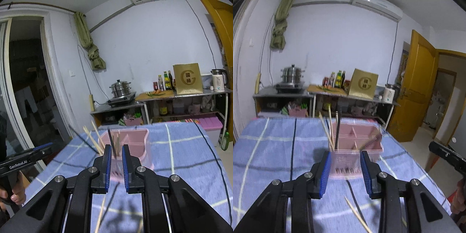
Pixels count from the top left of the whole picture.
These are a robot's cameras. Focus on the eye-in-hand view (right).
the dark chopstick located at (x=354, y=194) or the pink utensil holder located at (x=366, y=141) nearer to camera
the dark chopstick
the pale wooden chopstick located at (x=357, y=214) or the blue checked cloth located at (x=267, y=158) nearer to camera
the pale wooden chopstick
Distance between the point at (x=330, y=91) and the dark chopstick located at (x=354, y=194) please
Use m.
~1.101m
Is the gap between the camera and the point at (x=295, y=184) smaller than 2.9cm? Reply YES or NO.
NO
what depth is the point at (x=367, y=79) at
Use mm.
~1174mm
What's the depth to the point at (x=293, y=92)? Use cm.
~106.0cm
